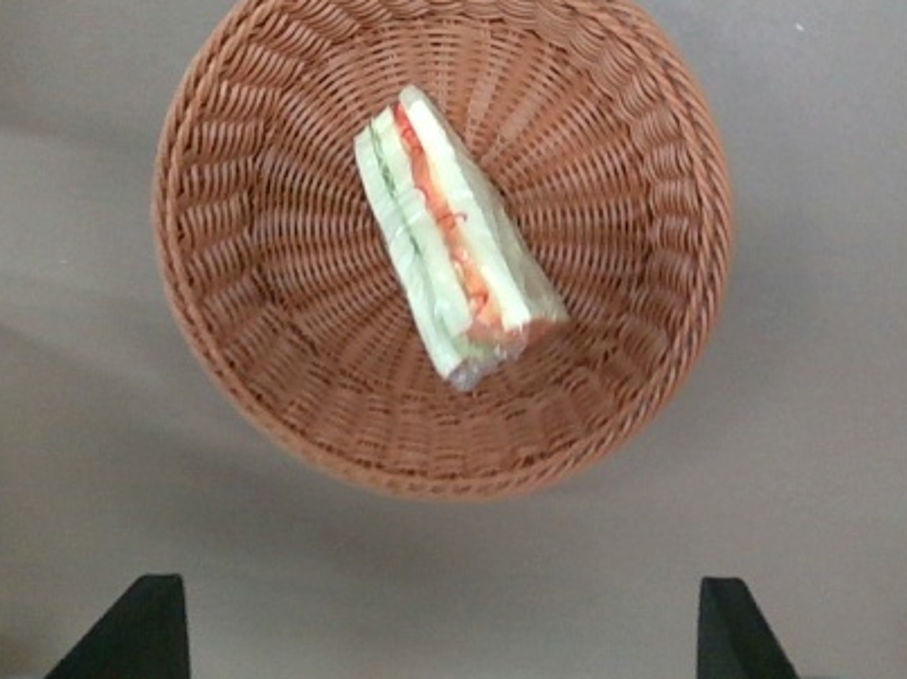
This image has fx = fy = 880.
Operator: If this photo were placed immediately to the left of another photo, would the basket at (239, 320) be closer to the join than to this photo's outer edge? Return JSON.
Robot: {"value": "no"}
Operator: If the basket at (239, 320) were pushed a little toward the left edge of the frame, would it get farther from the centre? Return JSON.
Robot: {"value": "yes"}
